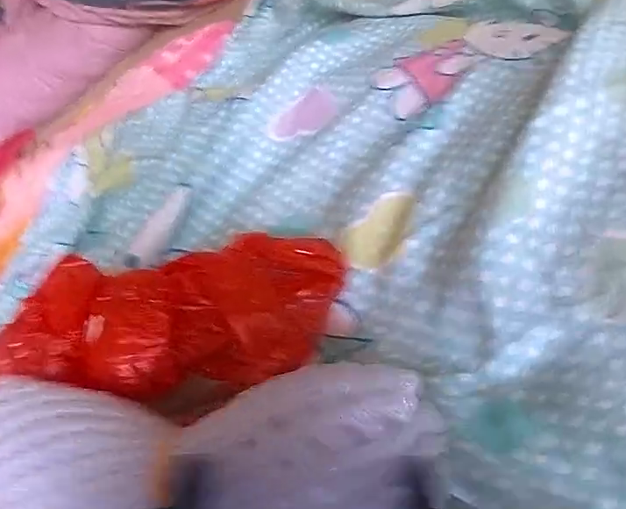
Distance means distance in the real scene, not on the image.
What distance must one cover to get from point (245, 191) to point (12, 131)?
3.099 feet

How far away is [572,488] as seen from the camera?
0.367ft

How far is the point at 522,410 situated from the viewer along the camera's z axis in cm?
13.6

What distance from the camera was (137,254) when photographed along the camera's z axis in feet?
0.861

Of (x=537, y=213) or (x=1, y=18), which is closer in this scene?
(x=537, y=213)

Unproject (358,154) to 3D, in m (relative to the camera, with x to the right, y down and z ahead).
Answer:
(0.020, -0.046, 0.242)

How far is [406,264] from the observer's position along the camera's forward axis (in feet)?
0.632

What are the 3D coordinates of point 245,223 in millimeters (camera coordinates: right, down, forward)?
(-31, -15, 252)

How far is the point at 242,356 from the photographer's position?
0.178 metres

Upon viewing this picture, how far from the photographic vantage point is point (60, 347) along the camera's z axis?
7.02 inches

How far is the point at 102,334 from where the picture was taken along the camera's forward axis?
17.8 centimetres

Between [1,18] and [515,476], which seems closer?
[515,476]

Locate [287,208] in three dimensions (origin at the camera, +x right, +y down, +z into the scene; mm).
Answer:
(-12, -21, 247)

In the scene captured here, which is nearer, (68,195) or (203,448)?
(203,448)

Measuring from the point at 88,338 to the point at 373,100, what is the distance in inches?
6.66

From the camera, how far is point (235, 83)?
0.406 m

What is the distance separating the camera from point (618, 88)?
168 millimetres

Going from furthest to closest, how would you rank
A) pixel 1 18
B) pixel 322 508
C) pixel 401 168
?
pixel 1 18
pixel 401 168
pixel 322 508

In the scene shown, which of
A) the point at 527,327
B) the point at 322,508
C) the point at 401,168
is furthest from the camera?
the point at 401,168

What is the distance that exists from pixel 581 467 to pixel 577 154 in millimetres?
101

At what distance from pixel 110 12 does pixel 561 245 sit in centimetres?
92.5

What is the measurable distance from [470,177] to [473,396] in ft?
0.275

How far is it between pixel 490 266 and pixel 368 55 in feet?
0.548
